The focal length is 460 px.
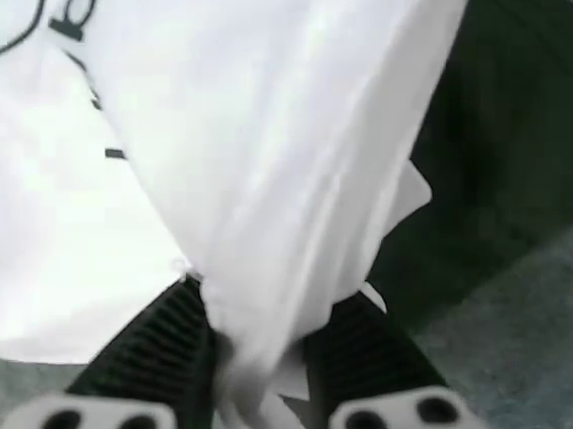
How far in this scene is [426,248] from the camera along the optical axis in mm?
178

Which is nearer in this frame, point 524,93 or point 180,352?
point 180,352

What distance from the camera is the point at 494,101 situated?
161 millimetres

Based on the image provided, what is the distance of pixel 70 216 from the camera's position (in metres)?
0.168

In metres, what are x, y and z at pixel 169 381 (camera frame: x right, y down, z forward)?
(-0.022, 0.031, 0.087)

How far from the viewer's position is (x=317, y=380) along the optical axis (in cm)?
8.9

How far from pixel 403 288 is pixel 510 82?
0.280 feet

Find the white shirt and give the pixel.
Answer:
[280, 115]

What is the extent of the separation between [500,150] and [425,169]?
28 millimetres

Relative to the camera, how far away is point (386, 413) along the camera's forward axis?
0.248 ft

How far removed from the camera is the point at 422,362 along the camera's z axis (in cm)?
9.1

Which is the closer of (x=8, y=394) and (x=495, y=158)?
(x=495, y=158)

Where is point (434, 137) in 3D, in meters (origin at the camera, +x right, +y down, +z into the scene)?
(0.053, -0.028, 0.165)

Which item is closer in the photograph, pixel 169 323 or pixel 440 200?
pixel 169 323

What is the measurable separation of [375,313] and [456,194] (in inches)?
3.27

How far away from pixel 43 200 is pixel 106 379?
10.5cm

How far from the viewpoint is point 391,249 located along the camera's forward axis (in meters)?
0.179

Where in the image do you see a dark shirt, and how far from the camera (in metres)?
(504, 176), 0.169 metres

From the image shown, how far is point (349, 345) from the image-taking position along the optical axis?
0.316 feet
